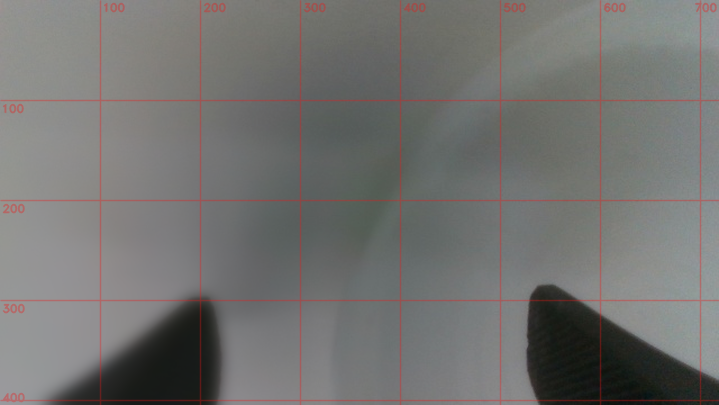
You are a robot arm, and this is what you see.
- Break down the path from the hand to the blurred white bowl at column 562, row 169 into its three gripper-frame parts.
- Right: 5.2 centimetres, up: 3.0 centimetres, forward: 3.4 centimetres
